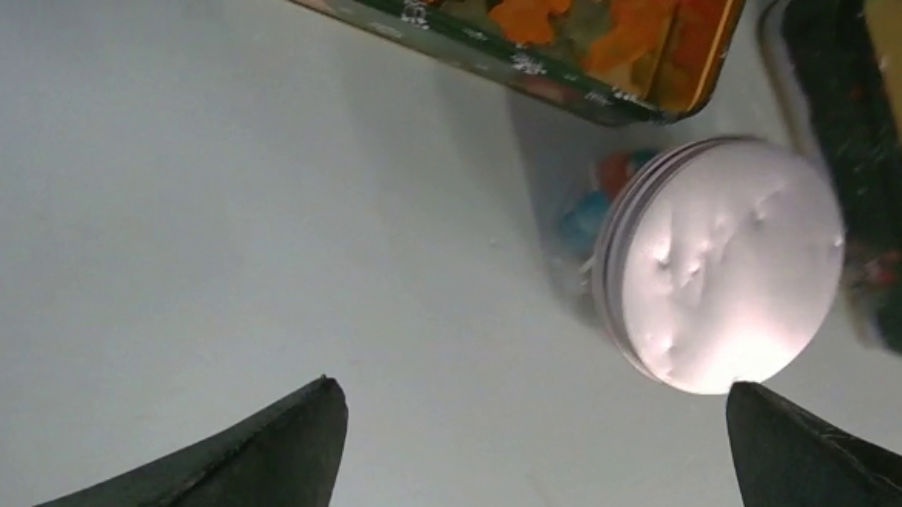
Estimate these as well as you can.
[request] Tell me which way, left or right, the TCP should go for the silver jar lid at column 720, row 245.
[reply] Right.
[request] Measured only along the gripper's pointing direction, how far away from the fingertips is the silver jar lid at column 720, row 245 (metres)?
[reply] Approx. 0.064 m.
